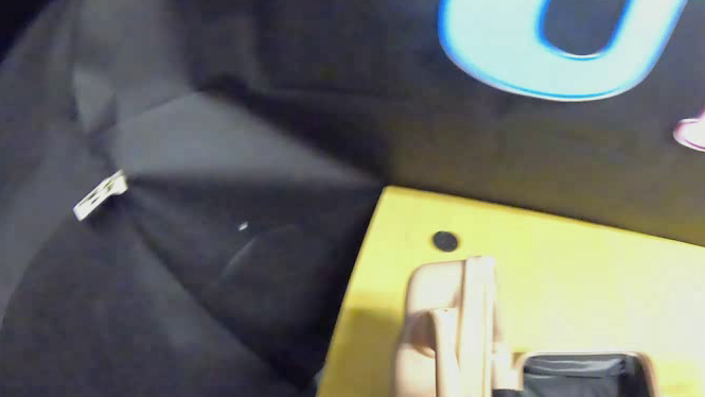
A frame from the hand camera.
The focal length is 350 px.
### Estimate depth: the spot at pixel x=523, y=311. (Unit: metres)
0.487 metres

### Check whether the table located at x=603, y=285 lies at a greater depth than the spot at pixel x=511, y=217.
no

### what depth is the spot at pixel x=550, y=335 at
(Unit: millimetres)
443 millimetres

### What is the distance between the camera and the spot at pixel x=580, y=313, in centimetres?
46.7 centimetres

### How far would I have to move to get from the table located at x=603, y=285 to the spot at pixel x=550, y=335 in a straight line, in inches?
7.4 inches

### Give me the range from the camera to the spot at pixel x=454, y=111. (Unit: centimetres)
45.7 centimetres

